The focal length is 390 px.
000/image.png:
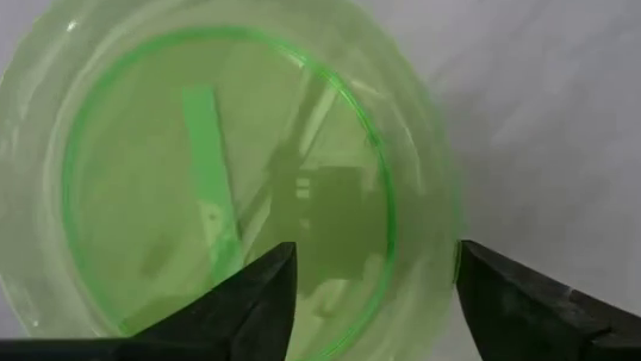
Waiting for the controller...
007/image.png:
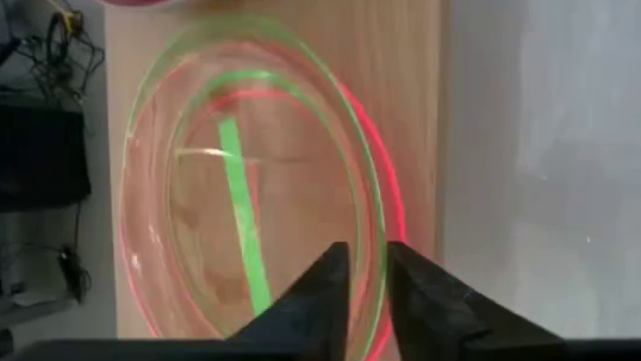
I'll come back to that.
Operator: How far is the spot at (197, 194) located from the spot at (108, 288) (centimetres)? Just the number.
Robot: 215.4
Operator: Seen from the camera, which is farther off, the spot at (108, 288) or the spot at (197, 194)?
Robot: spot at (108, 288)
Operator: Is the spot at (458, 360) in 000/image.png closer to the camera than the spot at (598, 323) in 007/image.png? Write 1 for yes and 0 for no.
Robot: 1
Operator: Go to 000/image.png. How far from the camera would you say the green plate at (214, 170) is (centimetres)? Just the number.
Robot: 11.3
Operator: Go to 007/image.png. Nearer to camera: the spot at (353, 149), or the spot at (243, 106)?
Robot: spot at (353, 149)
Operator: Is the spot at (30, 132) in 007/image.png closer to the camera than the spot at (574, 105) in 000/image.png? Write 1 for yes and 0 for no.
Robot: 0
